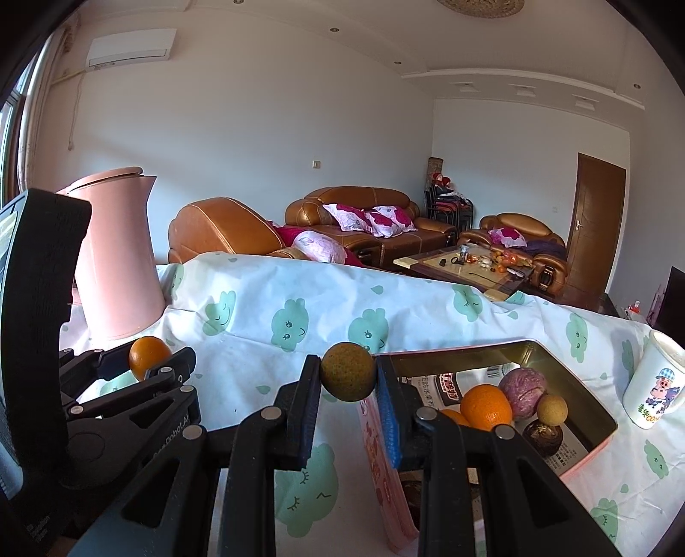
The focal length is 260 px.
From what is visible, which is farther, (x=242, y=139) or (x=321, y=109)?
(x=321, y=109)

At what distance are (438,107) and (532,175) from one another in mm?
2047

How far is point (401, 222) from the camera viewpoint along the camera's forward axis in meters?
2.941

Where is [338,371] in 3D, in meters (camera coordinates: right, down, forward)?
(-0.003, 0.032, 0.107)

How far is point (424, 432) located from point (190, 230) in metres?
1.572

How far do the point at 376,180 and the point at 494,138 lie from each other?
223.0 cm

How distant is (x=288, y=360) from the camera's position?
0.859ft

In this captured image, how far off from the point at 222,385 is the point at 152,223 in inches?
87.78

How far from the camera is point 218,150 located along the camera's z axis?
1.882 m

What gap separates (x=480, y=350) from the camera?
226mm

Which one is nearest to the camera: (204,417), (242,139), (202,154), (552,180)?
(204,417)

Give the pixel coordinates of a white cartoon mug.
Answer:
(655, 381)

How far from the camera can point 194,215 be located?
1190 millimetres

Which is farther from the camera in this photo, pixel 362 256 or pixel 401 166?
pixel 401 166

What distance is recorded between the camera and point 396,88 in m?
2.988

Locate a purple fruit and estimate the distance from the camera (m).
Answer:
(523, 392), 0.168 m

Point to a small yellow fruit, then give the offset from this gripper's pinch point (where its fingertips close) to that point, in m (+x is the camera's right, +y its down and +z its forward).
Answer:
[552,410], offset (0.161, 0.054, 0.014)

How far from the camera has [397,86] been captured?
2.982m

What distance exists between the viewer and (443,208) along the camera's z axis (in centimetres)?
370.9

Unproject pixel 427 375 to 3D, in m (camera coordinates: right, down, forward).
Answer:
(0.077, 0.076, 0.232)

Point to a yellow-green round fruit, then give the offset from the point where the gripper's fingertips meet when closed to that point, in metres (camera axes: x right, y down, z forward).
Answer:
(348,371), offset (0.000, -0.005, -0.022)
